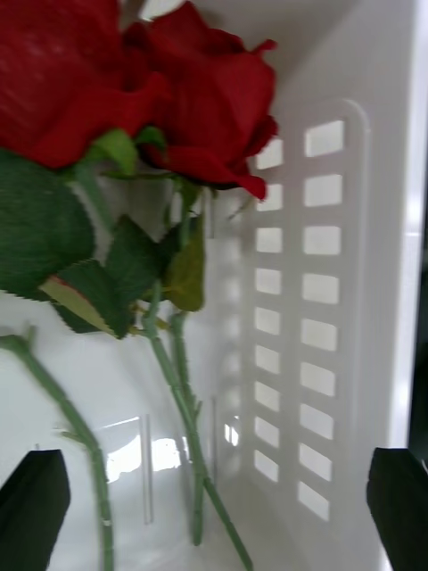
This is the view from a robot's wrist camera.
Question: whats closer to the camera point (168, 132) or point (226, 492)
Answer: point (168, 132)

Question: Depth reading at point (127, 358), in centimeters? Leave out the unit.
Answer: 20.0

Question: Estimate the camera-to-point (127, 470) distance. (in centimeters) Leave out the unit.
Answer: 20.7

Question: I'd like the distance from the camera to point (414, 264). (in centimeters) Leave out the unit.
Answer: 15.1

